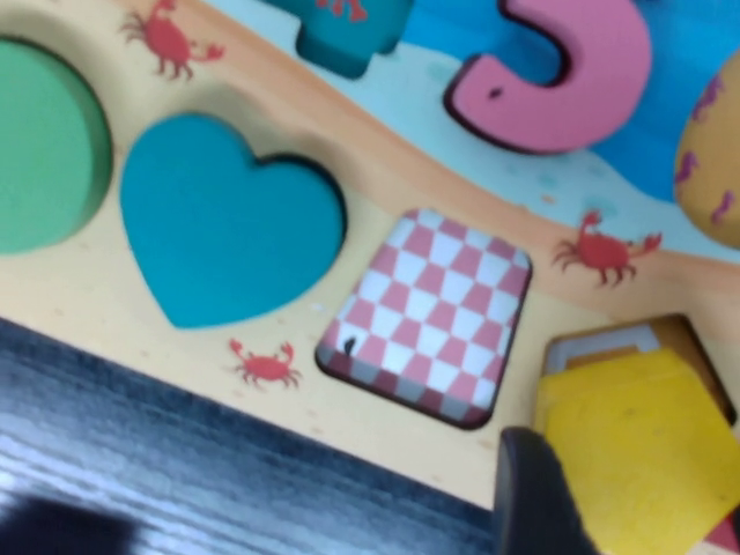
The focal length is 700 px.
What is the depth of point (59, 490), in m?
0.121
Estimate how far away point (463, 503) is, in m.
0.118
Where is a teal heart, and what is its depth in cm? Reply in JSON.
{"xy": [235, 231], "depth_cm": 9.0}
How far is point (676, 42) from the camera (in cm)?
8.8
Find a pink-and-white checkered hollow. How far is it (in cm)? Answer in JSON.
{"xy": [420, 334], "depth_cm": 10.2}
